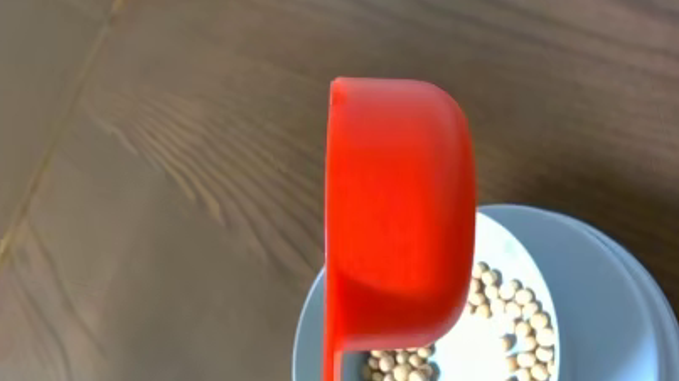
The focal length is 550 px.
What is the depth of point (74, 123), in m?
0.789
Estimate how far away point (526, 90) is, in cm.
30.1
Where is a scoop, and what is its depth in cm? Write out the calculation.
Location: (400, 199)
Edge pixels: (325, 267), (470, 270)
Apparent size = √((470 - 325)² + (270 - 267)²) = 145 px
Physical size ≈ 2.9 cm
Distance = focal length · physical size / apparent size = 550 · 2.9 / 145 = 11.0 cm
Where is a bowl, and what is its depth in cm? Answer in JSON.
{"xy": [467, 358], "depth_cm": 23.2}
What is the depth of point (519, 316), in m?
0.222
